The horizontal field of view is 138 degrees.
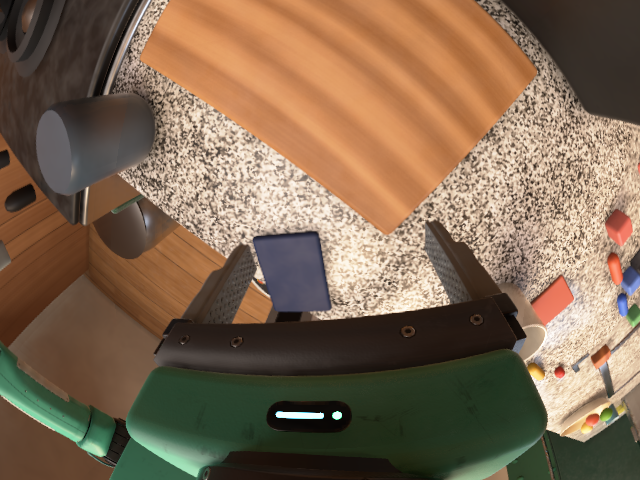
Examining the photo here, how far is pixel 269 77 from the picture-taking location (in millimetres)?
234

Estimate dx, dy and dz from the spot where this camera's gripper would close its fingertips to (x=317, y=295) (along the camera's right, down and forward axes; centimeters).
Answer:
(-1.4, 7.3, 20.1)

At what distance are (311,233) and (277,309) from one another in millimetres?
142

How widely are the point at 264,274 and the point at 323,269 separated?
83 mm

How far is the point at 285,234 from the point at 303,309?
122mm

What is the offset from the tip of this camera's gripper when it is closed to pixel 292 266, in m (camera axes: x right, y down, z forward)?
(-0.047, 0.031, 0.183)

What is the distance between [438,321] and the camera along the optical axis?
68 mm

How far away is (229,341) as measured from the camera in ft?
0.246

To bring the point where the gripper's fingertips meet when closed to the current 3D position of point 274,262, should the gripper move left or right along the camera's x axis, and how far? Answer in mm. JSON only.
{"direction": "left", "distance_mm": 71}

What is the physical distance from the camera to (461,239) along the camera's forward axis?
308 mm

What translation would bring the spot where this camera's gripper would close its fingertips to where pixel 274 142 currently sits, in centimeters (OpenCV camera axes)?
(-5.9, -10.8, 10.3)

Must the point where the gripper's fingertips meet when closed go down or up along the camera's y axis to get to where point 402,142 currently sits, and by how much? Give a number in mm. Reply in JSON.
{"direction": "up", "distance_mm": 104}

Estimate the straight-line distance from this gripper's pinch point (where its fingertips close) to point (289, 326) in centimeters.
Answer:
9.2

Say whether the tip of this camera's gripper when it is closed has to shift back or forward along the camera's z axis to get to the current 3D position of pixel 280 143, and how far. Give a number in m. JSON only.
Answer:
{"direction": "forward", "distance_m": 0.103}

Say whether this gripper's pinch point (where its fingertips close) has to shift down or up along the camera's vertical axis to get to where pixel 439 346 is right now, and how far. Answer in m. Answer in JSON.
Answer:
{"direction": "down", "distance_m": 0.023}

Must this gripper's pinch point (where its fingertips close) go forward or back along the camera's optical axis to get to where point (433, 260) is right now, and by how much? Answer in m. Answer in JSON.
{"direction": "back", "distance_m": 0.025}

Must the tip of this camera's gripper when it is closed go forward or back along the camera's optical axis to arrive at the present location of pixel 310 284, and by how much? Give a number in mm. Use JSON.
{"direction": "forward", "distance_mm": 193}

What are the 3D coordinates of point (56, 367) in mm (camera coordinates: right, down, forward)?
(-2220, 1074, 1251)

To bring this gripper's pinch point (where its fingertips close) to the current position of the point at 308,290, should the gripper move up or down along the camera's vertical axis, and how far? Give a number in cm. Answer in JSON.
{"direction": "down", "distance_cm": 6.6}

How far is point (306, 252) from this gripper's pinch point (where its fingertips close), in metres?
0.172
